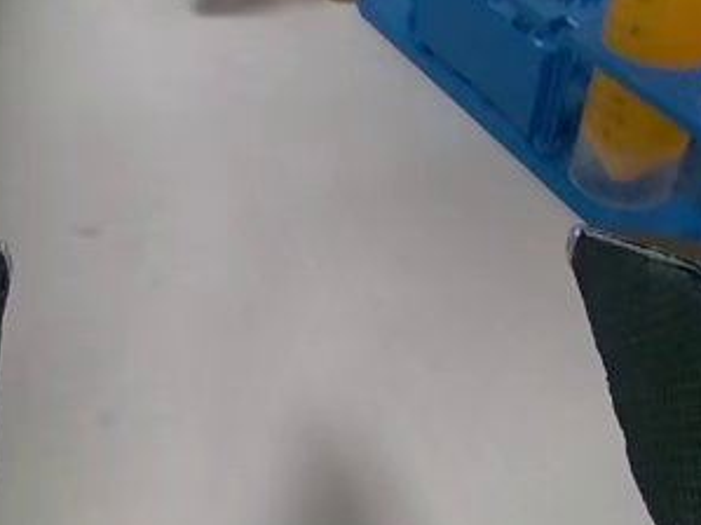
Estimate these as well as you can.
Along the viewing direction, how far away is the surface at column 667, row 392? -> around 8.9 centimetres
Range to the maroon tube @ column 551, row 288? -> This photo doesn't show any maroon tube.
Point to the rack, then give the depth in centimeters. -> column 507, row 10, 25.9 centimetres
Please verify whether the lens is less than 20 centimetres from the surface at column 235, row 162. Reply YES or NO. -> NO
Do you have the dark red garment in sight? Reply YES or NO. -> NO
